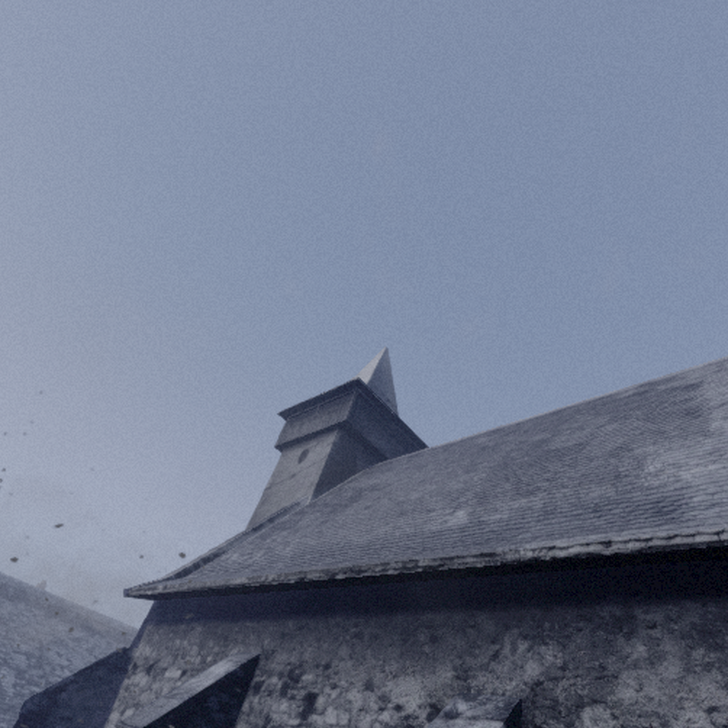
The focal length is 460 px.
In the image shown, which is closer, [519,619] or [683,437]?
[519,619]

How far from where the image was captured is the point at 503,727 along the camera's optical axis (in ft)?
12.1

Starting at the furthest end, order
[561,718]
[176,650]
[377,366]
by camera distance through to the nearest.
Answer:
[377,366], [176,650], [561,718]

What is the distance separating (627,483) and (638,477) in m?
0.17

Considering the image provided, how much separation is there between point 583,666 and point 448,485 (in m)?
5.04

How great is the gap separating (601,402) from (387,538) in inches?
242

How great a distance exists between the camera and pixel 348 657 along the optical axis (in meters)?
5.64

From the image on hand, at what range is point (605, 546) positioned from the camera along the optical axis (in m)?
3.91

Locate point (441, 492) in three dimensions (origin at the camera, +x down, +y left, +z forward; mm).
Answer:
(2461, -1477, 8541)

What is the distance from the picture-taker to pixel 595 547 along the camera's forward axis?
3960 millimetres

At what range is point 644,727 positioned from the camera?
3268 millimetres

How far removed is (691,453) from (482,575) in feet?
9.89

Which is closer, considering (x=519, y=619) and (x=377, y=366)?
(x=519, y=619)

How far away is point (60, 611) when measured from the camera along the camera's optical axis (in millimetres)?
24037

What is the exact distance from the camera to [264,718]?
5929 mm

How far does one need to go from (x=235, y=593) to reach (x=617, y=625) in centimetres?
654

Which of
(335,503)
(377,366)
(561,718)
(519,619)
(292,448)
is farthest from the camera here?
(377,366)

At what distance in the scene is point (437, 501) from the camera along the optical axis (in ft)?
26.5

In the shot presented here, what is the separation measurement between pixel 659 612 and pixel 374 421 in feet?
41.9

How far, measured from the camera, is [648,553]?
12.1ft

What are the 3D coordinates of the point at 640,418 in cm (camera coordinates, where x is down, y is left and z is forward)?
(99, -480, 774)

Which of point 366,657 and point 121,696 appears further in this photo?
point 121,696

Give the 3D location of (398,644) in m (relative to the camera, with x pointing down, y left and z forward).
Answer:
(3.32, -0.41, 5.27)
